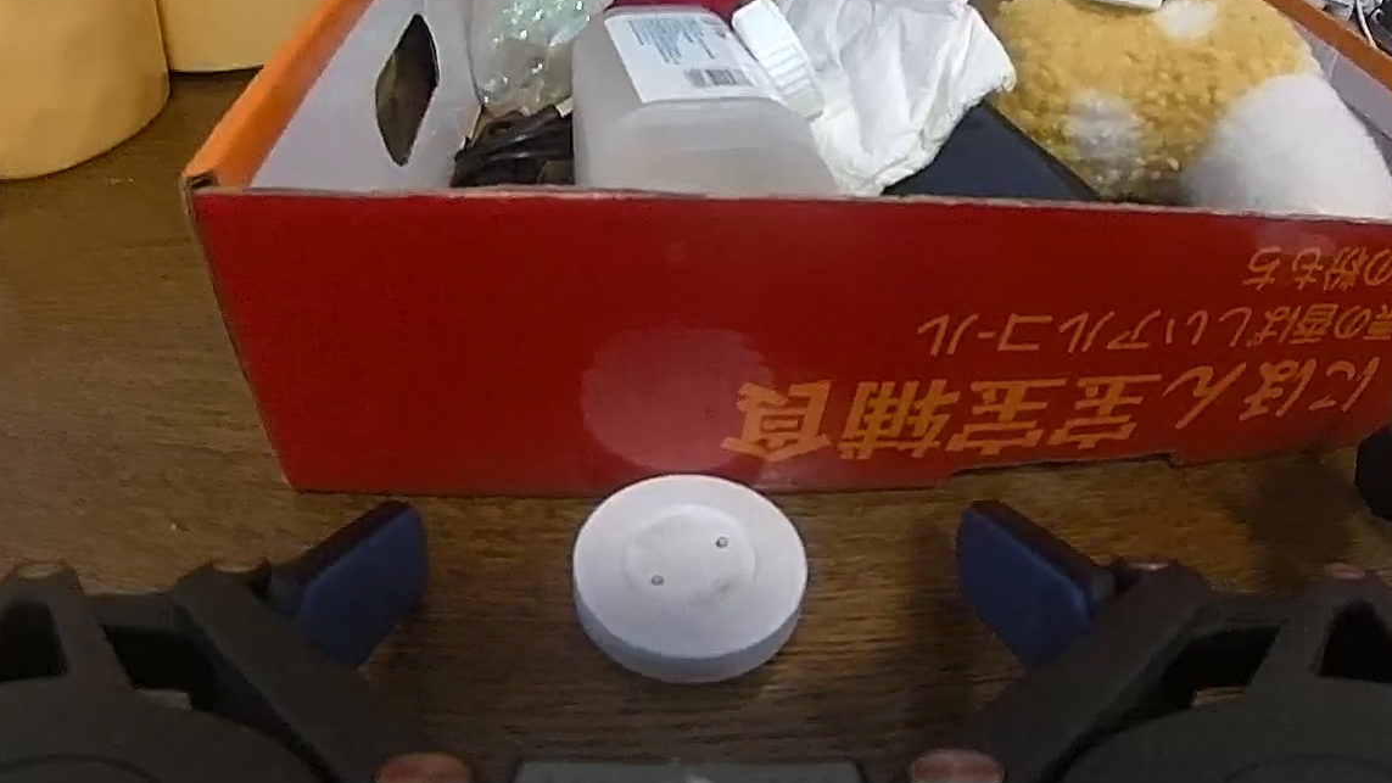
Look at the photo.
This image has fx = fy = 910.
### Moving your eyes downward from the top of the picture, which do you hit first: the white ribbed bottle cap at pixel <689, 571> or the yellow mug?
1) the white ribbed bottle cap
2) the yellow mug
2

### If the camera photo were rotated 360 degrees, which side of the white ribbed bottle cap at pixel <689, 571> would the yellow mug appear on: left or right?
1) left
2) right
1

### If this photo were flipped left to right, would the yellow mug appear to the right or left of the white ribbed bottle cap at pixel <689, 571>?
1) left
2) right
2

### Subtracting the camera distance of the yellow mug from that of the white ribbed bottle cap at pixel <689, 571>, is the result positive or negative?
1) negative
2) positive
1

